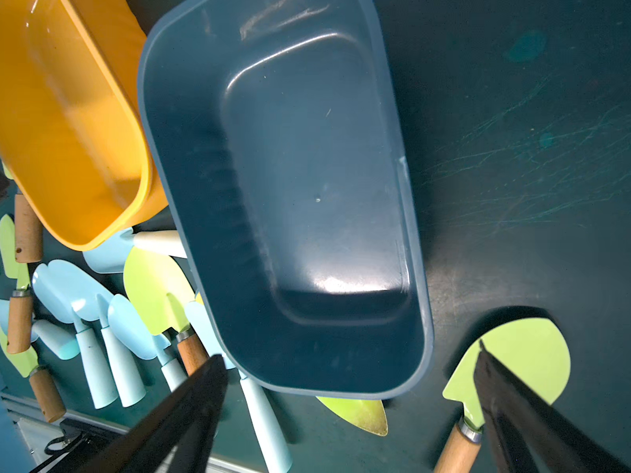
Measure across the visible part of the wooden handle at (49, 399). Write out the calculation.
True size ≈ 8.4 cm
Endpoints: (35, 369), (58, 419)
Size in pixels = sqrt((58 - 35)^2 + (419 - 369)^2) = 55 px
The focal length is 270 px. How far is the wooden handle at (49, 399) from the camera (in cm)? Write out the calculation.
Depth = focal length * true size / size in pixels = 270 * 8.4 / 55 = 41.2 cm
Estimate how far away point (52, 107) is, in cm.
25.7
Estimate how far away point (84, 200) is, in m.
0.250
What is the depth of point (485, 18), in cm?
16.0
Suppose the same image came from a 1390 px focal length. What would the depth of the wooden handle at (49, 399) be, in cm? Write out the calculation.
Depth = focal length * true size / size in pixels = 1390 * 8.4 / 55 = 212.3 cm
